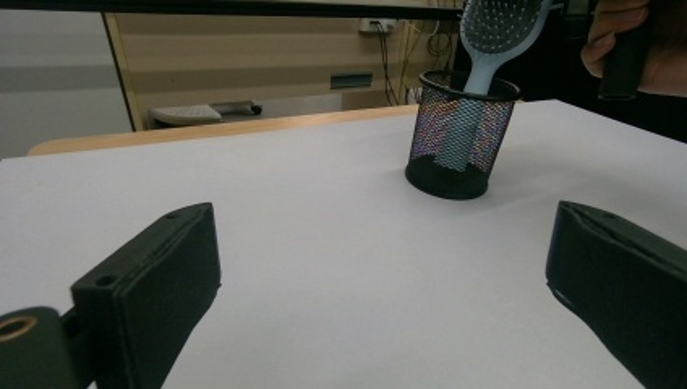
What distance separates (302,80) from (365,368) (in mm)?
1451

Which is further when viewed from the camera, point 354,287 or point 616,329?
point 354,287

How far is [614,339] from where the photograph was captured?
73 millimetres

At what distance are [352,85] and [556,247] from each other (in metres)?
1.59

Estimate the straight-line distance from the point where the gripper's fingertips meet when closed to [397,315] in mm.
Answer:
116

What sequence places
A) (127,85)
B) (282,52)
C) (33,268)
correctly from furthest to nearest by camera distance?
(282,52) → (127,85) → (33,268)

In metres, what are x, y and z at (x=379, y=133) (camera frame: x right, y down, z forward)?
(0.048, -0.077, 0.451)

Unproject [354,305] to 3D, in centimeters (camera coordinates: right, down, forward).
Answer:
(0.7, 6.7, 21.0)

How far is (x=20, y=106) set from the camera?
1075 millimetres

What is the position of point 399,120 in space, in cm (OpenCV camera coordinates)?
(8.1, -10.3, 49.5)

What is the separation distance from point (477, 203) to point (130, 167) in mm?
328

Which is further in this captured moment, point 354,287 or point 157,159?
point 157,159

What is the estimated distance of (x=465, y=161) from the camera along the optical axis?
306mm

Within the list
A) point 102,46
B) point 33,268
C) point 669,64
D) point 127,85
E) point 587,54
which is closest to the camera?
point 33,268

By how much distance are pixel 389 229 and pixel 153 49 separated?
1264 mm

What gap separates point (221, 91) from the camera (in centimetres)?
138.8

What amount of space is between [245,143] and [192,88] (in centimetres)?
110.0

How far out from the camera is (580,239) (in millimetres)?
80

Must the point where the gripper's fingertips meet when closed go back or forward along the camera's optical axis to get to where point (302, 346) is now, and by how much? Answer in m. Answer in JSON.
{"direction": "forward", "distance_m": 0.072}

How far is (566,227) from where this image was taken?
0.08 meters

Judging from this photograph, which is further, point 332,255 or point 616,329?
point 332,255

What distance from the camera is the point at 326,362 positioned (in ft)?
0.58

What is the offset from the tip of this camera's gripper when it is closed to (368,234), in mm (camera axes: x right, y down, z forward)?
(10, 25, 159)

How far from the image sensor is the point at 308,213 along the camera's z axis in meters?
0.29

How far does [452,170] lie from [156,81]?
1284 mm

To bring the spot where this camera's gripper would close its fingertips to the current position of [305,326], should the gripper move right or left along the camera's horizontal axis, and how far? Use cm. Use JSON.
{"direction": "left", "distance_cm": 3.1}

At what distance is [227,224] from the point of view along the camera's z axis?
27.0 centimetres
